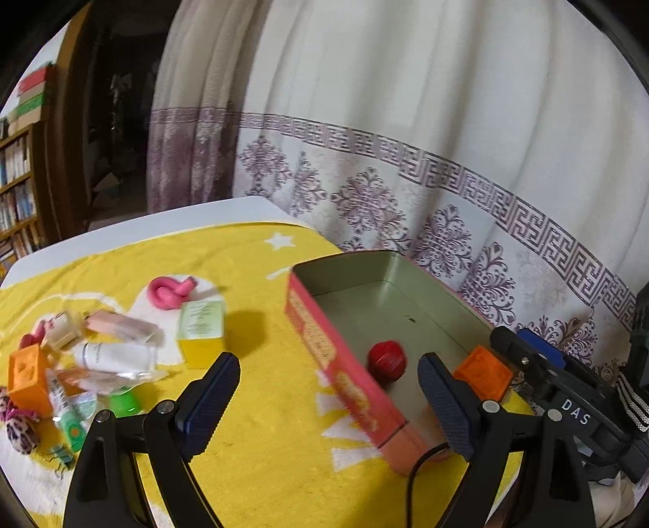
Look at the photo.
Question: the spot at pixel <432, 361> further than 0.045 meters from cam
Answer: yes

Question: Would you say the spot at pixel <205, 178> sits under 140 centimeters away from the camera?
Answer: yes

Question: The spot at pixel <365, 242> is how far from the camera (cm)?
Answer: around 53.2 centimeters

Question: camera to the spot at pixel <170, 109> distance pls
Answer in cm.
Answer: around 45.7 centimeters

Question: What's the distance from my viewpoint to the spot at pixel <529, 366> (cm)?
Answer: around 11.6 centimeters

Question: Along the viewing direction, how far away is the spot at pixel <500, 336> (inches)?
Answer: around 5.8 inches

